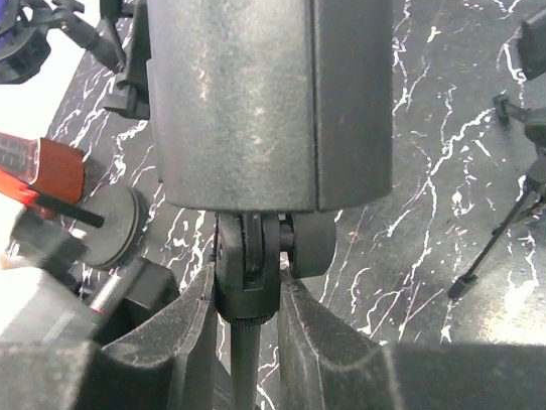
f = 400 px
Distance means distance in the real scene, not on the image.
So how far is the spot at pixel (26, 32) from the spot at pixel (45, 124)?
~446 millimeters
Tell me which of the spot at pixel (45, 124) and the spot at pixel (26, 32) is more distant from the lens.
the spot at pixel (45, 124)
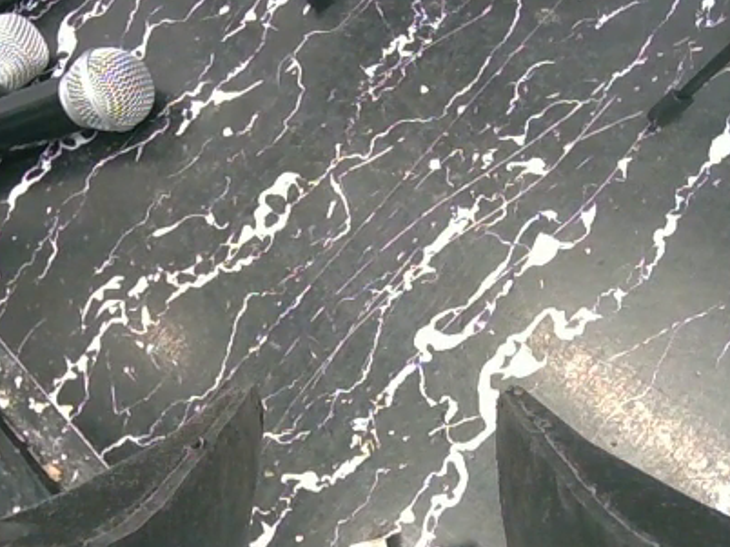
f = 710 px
So how far is the spot at pixel (169, 159) from the spot at pixel (200, 49)?
~78 millimeters
Tell me which of the spot at pixel (391, 467) and the spot at pixel (276, 168) is more distant from the lens.
the spot at pixel (276, 168)
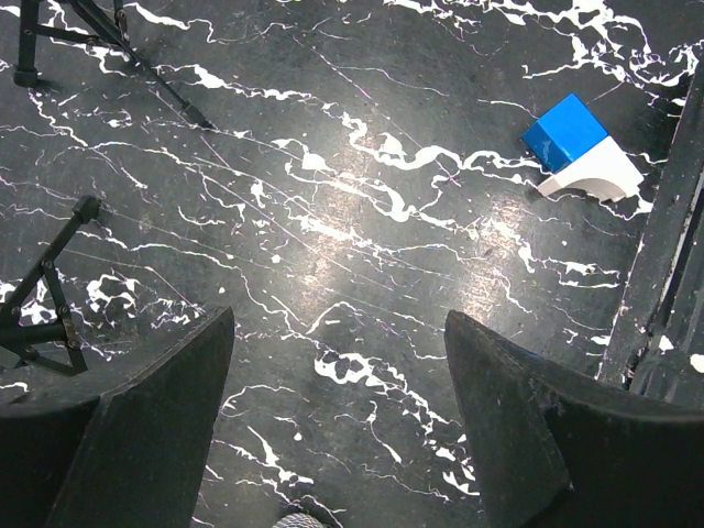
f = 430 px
So how far is the spot at pixel (564, 167) from the spot at pixel (122, 273)?
~341 millimeters
Tell me which of the spot at pixel (122, 273) and the spot at pixel (582, 420) is more distant from the lens.
the spot at pixel (122, 273)
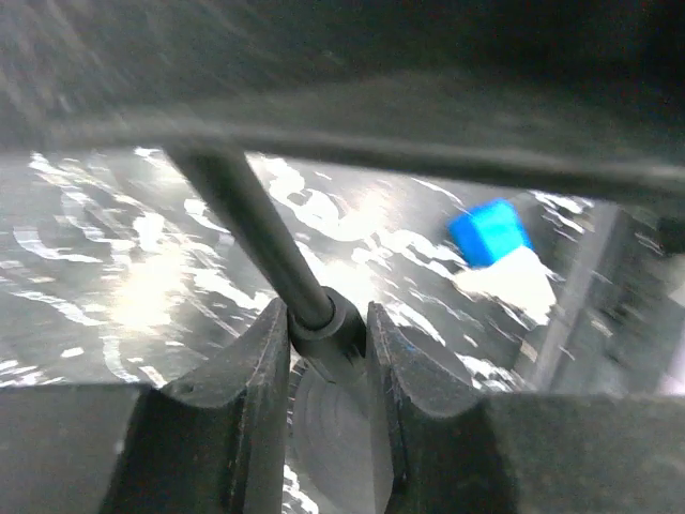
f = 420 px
So how far is the spot at pixel (377, 194) from the spot at pixel (80, 261)?
~187 millimeters
Tell me which of the spot at pixel (229, 213) and the spot at pixel (475, 193) is more distant from the lens.
the spot at pixel (475, 193)
